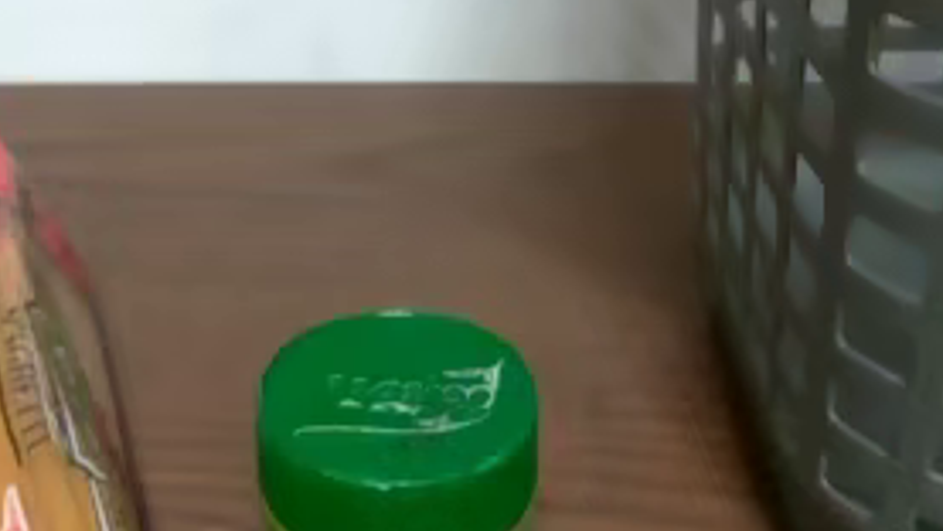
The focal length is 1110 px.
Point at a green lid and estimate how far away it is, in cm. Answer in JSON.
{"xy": [396, 410], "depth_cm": 24.9}
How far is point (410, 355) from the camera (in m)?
0.265
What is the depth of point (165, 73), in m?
0.629
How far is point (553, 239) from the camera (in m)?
0.474
